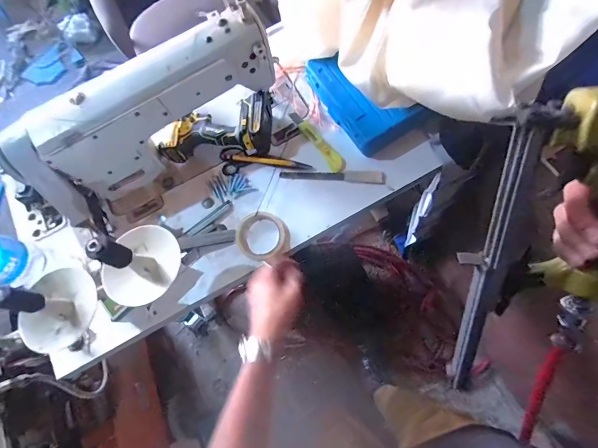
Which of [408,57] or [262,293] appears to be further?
[408,57]

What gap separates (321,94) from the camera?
0.710 metres

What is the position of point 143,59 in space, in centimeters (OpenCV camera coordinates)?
(-26.0, -27.4, 56.6)

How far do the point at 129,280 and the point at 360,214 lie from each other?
1.016 meters

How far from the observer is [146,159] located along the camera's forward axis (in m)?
0.644

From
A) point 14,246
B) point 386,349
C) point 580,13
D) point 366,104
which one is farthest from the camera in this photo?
point 386,349

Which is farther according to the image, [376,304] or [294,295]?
[376,304]

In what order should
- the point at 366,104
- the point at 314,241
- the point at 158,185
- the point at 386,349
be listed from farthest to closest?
the point at 314,241 → the point at 386,349 → the point at 158,185 → the point at 366,104

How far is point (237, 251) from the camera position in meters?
0.669

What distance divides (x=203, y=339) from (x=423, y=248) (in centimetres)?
91.0

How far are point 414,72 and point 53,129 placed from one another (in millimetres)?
593

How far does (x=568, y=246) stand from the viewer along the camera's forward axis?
27.4 cm

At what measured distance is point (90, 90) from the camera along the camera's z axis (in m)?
0.553

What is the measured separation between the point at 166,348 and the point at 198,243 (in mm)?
890

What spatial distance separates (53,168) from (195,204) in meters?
0.244

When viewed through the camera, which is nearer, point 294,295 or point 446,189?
point 294,295

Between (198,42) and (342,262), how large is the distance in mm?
988

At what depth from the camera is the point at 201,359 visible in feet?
4.376

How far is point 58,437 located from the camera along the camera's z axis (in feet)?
2.852

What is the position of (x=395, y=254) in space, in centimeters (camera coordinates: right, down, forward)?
(39.1, 12.1, 137.1)

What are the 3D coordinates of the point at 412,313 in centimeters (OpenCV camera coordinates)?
(41.9, 33.2, 125.5)

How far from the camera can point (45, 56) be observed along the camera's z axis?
186.8 cm

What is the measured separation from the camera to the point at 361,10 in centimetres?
58.7
